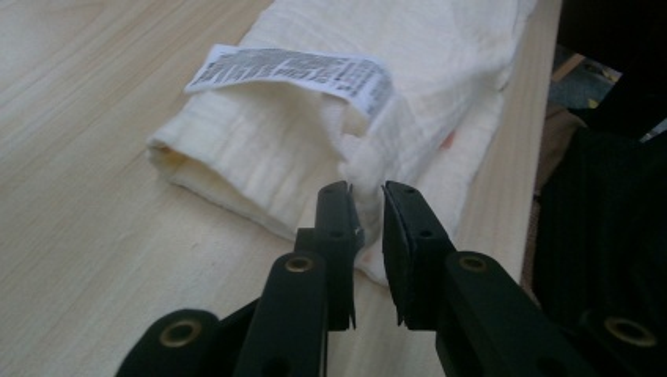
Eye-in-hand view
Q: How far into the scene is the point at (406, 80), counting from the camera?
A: Approx. 7.1 inches.
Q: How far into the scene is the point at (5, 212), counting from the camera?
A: Approx. 4.7 inches.
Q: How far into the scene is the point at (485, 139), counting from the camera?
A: Approx. 7.3 inches.
